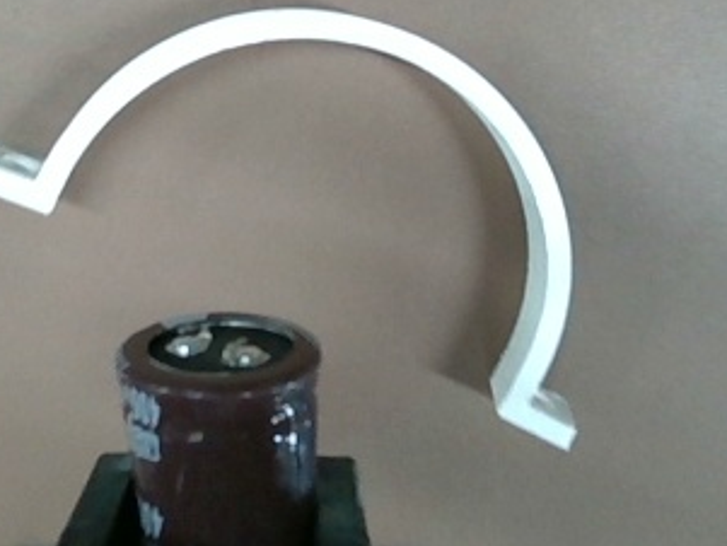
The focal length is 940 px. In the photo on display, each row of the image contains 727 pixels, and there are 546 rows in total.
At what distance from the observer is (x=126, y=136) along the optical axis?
0.28 meters

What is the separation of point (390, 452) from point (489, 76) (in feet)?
0.43

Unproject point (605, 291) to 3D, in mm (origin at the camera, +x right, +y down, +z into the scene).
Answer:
(78, 5, 314)

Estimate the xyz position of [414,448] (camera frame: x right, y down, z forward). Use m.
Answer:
(0.016, 0.058, 0.325)

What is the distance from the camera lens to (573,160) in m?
0.30

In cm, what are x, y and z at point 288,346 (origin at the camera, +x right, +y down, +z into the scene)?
(-1.1, 1.1, 13.9)

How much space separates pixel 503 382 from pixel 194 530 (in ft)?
0.61

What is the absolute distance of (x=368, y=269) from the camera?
0.30 m

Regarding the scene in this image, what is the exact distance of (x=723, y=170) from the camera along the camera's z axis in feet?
1.00

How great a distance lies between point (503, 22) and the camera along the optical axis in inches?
11.03

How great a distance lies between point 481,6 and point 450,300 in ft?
0.31

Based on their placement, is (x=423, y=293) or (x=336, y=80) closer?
(x=336, y=80)

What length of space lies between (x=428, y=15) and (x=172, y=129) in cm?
8.4

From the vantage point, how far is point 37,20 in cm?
26.3

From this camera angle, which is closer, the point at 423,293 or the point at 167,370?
the point at 167,370

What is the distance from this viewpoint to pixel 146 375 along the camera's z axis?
0.13 meters

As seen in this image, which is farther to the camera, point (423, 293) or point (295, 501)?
point (423, 293)

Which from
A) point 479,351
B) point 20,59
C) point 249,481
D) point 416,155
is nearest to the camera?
point 249,481

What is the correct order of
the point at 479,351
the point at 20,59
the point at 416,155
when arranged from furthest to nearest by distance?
the point at 479,351 > the point at 416,155 > the point at 20,59

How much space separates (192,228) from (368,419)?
8.8 cm

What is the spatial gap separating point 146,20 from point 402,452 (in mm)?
165

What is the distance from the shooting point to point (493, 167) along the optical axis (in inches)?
11.62

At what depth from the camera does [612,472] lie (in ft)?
1.10
